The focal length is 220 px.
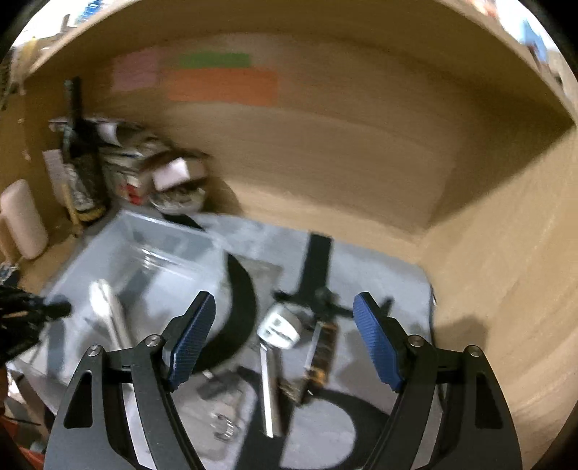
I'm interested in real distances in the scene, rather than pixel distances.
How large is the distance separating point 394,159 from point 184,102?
0.377 m

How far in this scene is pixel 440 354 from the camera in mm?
61

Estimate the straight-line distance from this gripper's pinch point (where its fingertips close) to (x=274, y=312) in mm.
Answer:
110

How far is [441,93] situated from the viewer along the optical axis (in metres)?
0.220

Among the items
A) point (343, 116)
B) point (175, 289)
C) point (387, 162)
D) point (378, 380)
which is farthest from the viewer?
point (387, 162)

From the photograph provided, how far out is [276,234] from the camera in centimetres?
37.5

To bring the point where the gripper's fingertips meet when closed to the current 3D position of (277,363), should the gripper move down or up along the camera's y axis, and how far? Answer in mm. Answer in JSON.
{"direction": "down", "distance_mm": 98}

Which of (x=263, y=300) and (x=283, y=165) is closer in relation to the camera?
(x=263, y=300)

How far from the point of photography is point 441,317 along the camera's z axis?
0.819 ft

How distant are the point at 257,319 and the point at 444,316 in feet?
0.863

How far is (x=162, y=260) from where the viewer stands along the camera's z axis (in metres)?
0.286

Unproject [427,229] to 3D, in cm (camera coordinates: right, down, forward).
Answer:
(27.0, -2.0, 35.7)

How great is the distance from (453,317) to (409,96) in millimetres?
323

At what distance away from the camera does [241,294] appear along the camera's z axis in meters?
0.283

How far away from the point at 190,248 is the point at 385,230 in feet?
1.111

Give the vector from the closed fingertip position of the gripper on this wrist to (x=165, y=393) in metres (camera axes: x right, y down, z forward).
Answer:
(-0.037, 0.009, -0.081)

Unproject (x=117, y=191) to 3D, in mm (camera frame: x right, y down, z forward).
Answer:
(-311, -92, 326)

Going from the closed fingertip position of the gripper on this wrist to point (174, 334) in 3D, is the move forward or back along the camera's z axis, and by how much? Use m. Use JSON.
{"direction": "back", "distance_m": 0.058}

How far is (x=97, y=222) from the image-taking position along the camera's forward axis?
0.935 feet

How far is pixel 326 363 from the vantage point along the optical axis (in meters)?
0.218

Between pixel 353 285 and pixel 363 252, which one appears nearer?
pixel 353 285

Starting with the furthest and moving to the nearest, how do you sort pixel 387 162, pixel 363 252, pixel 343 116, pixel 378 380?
pixel 363 252 → pixel 387 162 → pixel 343 116 → pixel 378 380

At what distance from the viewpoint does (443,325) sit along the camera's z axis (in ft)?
0.784

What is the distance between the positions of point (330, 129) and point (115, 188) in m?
0.394

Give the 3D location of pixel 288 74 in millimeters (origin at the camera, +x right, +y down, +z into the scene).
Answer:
(6, -249, 268)

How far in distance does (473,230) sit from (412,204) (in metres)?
0.138

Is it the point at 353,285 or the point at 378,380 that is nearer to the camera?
the point at 378,380
